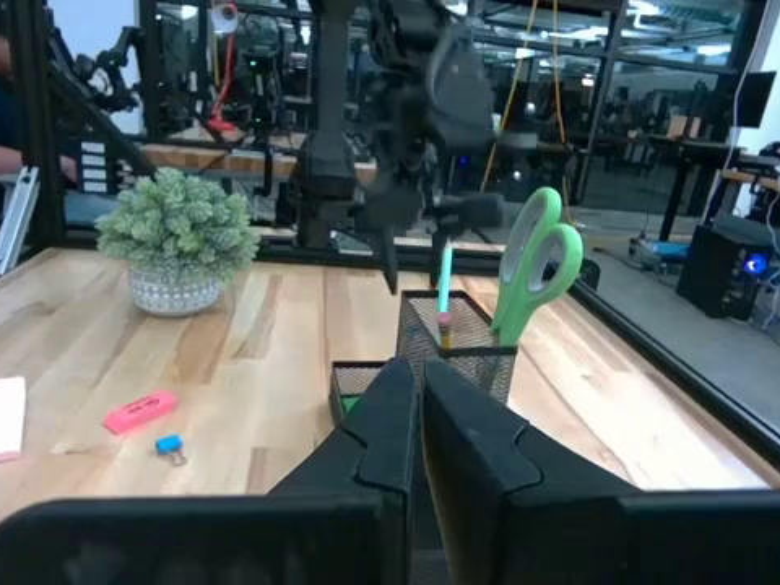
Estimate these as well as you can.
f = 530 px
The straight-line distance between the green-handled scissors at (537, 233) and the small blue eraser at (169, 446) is 27.7 cm.
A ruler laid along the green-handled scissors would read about 9.0 cm.
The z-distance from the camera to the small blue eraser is 35.5 cm.
